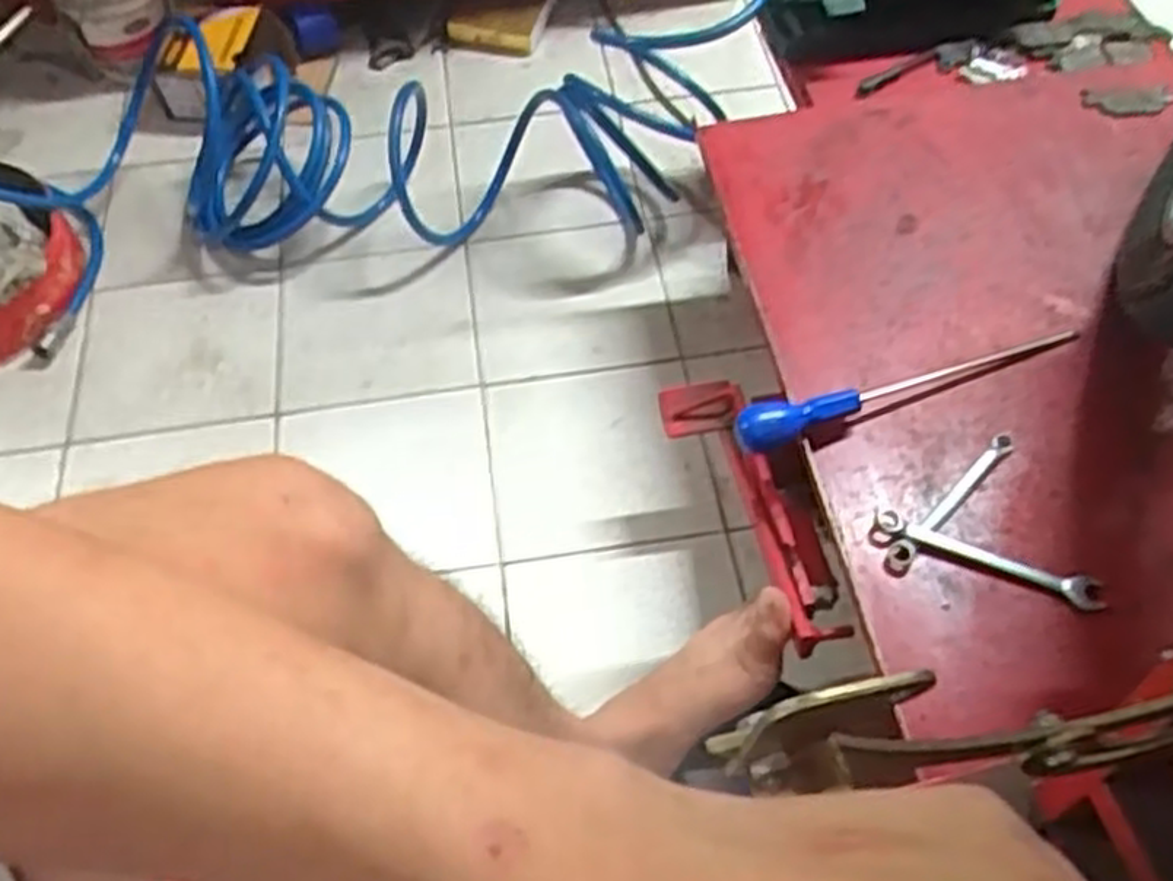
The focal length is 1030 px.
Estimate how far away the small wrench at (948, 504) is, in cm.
69.5
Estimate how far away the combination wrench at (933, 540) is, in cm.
67.5
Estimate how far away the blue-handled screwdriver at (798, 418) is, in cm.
73.5
